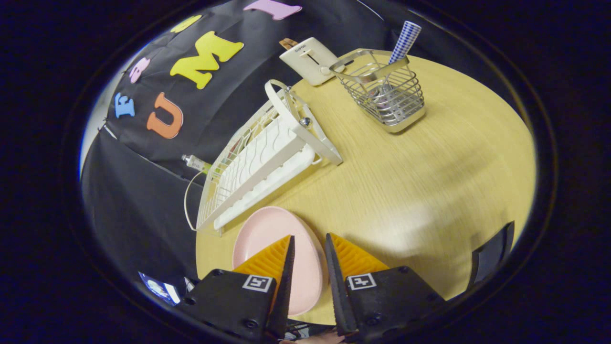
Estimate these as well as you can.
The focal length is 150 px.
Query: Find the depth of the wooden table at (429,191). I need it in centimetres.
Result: About 10.7 cm from the camera.
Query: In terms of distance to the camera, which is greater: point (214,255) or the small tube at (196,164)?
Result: My answer is the small tube at (196,164).
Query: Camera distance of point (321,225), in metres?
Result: It's roughly 0.168 m from the lens.
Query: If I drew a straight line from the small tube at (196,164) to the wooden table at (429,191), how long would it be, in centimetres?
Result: Straight line: 80.2 cm.
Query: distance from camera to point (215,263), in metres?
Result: Close to 0.316 m.
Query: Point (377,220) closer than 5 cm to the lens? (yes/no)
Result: no
